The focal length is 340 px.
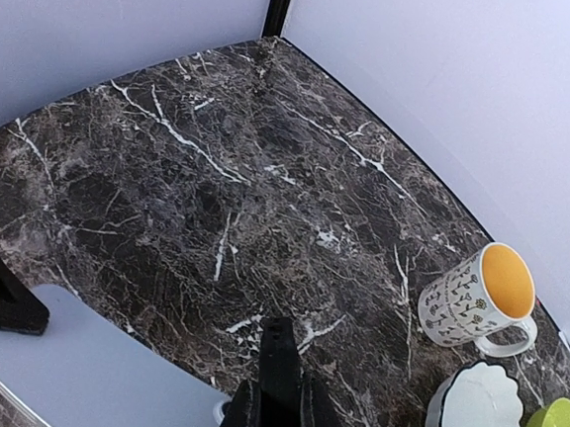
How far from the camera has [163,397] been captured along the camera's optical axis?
4.66 inches

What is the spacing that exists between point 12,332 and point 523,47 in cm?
56.9

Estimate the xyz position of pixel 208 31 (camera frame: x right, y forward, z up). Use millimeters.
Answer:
(-144, 573, 349)

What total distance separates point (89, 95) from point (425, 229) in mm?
531

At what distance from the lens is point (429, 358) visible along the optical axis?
0.349m

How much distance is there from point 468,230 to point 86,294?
1.704ft

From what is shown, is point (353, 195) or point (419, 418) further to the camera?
point (353, 195)

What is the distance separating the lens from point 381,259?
1.329ft

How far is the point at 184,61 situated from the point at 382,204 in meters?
0.395

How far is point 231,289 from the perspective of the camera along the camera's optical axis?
1.115 feet

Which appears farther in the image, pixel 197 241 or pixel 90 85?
pixel 90 85

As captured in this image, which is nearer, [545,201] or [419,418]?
[419,418]

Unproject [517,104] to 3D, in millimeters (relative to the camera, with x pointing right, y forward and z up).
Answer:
(331, 390, 157)

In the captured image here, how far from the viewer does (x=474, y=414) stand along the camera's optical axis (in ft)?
1.023

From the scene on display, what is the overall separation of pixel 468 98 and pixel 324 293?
0.362m

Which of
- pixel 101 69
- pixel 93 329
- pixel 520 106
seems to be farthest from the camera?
pixel 101 69

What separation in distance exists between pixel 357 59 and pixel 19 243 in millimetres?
594

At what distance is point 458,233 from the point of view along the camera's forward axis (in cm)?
46.5

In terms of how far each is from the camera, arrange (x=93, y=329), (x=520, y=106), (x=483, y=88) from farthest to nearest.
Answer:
(x=483, y=88) → (x=520, y=106) → (x=93, y=329)

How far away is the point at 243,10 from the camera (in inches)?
23.11

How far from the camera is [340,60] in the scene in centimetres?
59.4

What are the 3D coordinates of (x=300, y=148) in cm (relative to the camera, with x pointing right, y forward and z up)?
(2.2, 47.0, 9.1)

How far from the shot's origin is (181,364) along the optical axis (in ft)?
0.942
